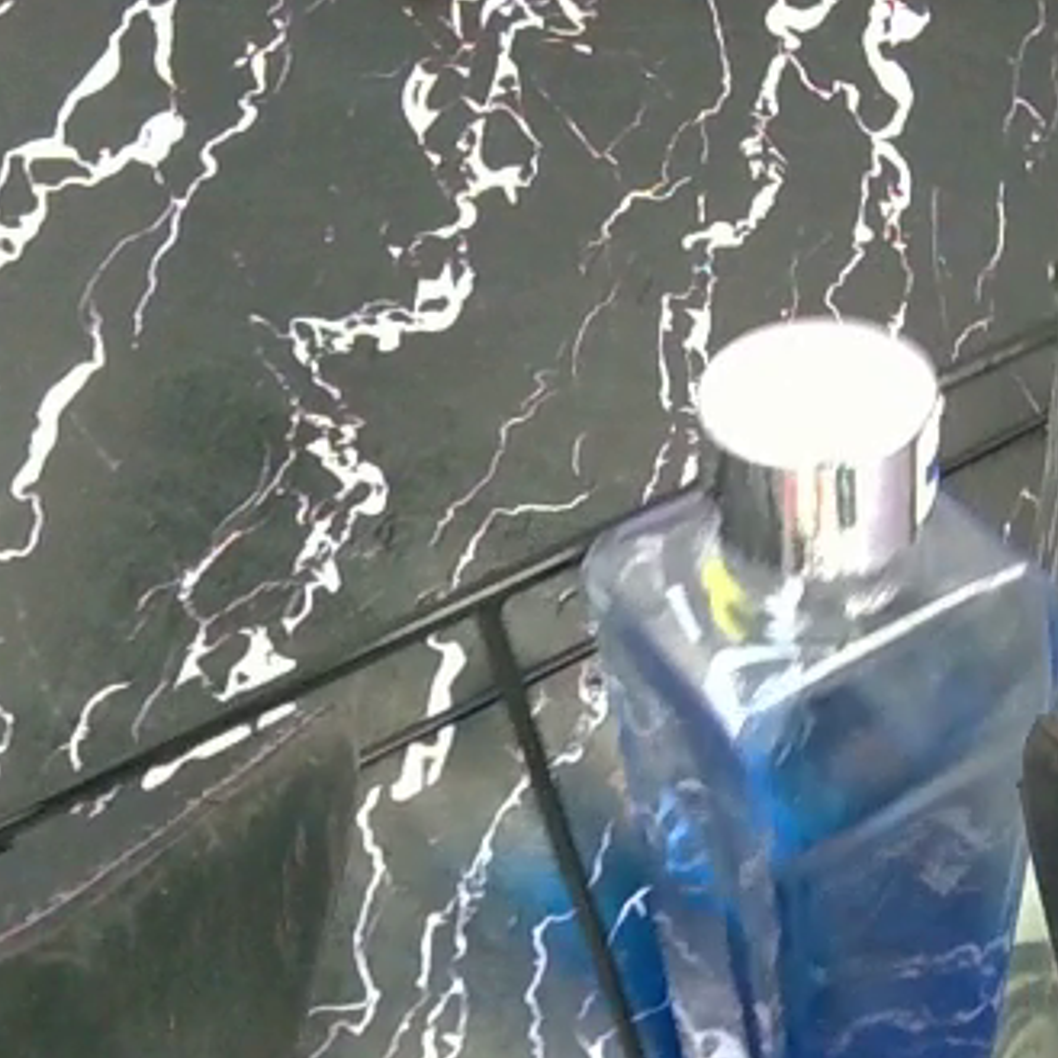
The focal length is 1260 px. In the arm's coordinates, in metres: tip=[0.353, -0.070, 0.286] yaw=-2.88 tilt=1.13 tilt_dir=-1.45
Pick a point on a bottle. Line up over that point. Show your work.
Bottle: at (831, 644)
Spot straight below the gripper: (460, 838)
Offset right in the image: about 0.029 m
Offset up in the image: about 0.018 m
Image right, in the arm's axes = (cos(yaw), sin(yaw)) = (cos(-2.88), sin(-2.88)) = (-0.966, -0.259)
Image up, in the arm's axes = (-sin(yaw), cos(yaw)) = (0.259, -0.966)
Move = offset right * image right + offset up * image up = 0.029 * (-0.966, -0.259) + 0.018 * (0.259, -0.966) = (-0.023, -0.025) m
New position = tip + move = (0.353, -0.070) + (-0.023, -0.025) = (0.330, -0.095) m
Distance to move = sqrt((-0.023)^2 + (-0.025)^2) = 0.034 m
Lined up to begin with (within 0.02 m)? 0.034 >= 0.02, so no
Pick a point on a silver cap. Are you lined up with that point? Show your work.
Silver cap: at (815, 406)
Spot straight below the gripper: (460, 838)
Offset right in the image: about 0.020 m
Offset up in the image: about 0.047 m
Image right, in the arm's axes = (cos(yaw), sin(yaw)) = (cos(-2.88), sin(-2.88)) = (-0.966, -0.259)
Image up, in the arm's axes = (-sin(yaw), cos(yaw)) = (0.259, -0.966)
Move = offset right * image right + offset up * image up = 0.020 * (-0.966, -0.259) + 0.047 * (0.259, -0.966) = (-0.007, -0.051) m
New position = tip + move = (0.353, -0.070) + (-0.007, -0.051) = (0.346, -0.121) m
Distance to move = sqrt((-0.007)^2 + (-0.051)^2) = 0.051 m
Lined up (within 0.02 m)? 0.051 >= 0.02, so no
